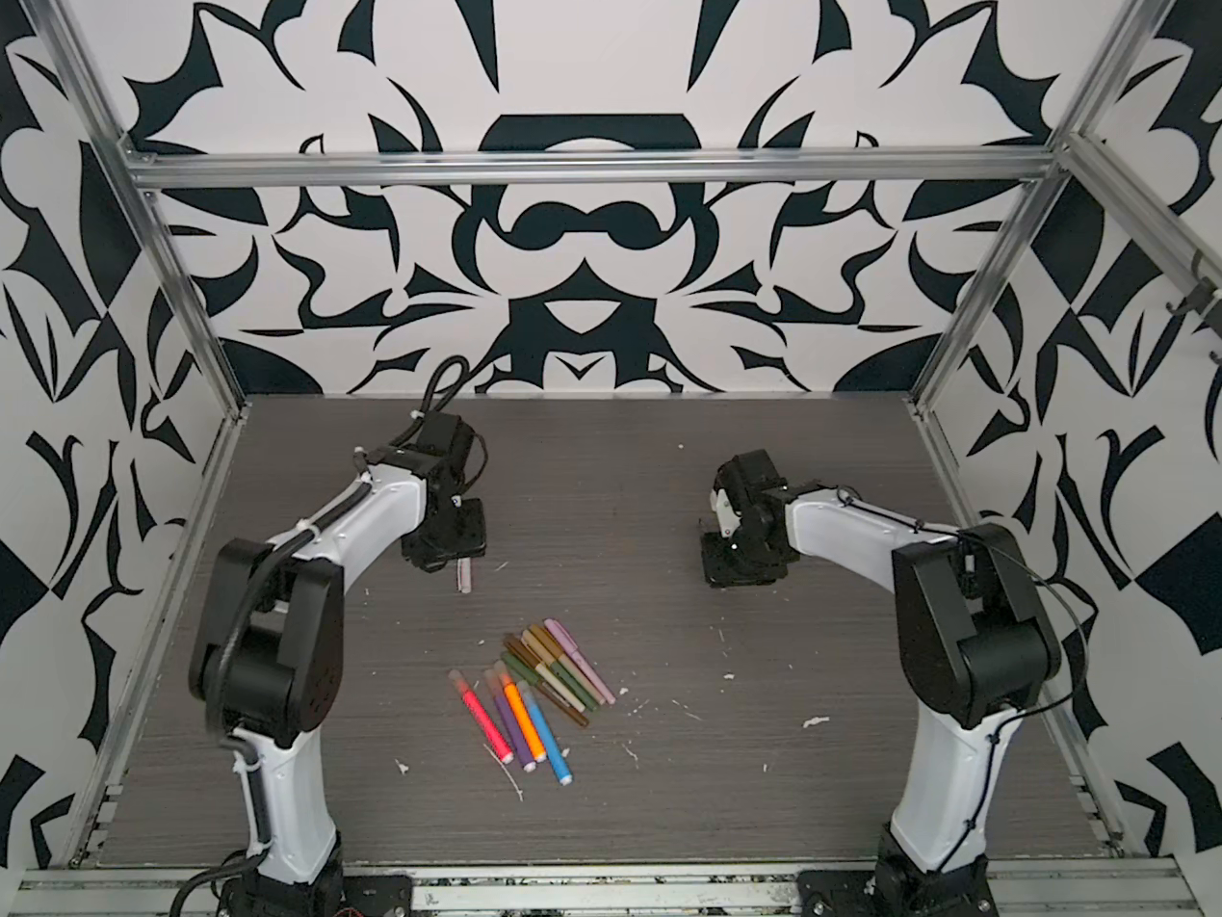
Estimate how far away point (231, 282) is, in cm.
110.3
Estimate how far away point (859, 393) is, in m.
1.263
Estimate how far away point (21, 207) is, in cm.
78.4
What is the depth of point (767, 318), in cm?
116.8
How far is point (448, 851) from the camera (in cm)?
79.5
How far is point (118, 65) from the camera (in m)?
0.871
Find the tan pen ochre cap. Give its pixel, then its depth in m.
(533, 627), 0.955 m
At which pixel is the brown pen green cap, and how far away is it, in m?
(526, 674), 0.915 m
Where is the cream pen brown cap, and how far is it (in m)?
(511, 641), 0.943 m
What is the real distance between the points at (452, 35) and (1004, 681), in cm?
85.3
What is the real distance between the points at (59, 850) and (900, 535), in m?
0.963
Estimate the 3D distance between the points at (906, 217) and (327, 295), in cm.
85.1
